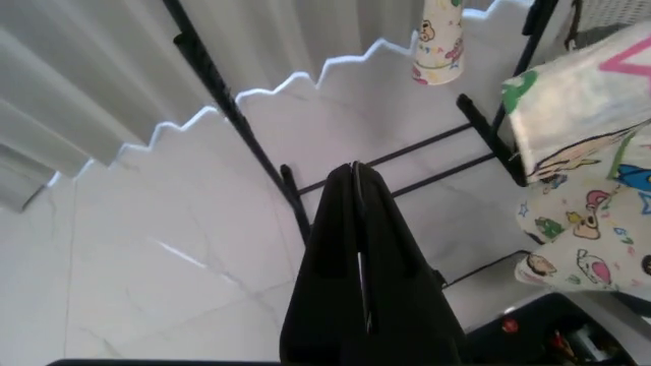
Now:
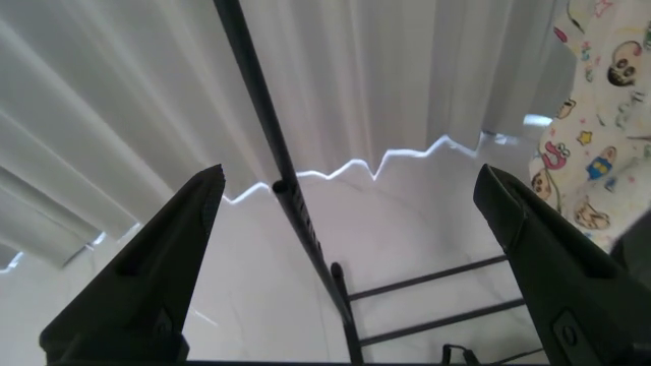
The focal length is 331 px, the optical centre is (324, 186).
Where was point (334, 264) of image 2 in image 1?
[283, 166]
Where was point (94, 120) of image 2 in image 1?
[9, 41]
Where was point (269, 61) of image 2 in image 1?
out of view
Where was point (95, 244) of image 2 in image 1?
[50, 184]
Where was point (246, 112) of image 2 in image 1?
[173, 24]
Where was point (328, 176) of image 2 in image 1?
[271, 91]
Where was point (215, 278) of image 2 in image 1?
[174, 196]
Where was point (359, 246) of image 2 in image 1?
[306, 148]
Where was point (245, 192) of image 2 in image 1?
[193, 118]
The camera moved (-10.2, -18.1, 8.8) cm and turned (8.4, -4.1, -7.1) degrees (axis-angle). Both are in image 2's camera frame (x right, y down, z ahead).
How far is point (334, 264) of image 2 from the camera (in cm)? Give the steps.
Match in image 1: (283, 166)
Lens distortion: small
Corrected for the turn = (283, 166) rotated by (-8.4, 4.1, 7.1) degrees = (307, 211)
Parallax in y = 211 - 264 = -53 px
Pixels from centre = 211 - 186 = 25 px
Depth = (focal length × move down - pixels from centre × move ahead) / parallax = (331 × (-18.1) - 25 × 8.8) / (-53) = (-5991.1 - 220) / (-53) = -6211.1 / (-53) = 117.2 cm
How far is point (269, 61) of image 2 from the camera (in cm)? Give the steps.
Match in image 1: out of view, so can't triangulate
Depth by eye ≈ 99.2 cm
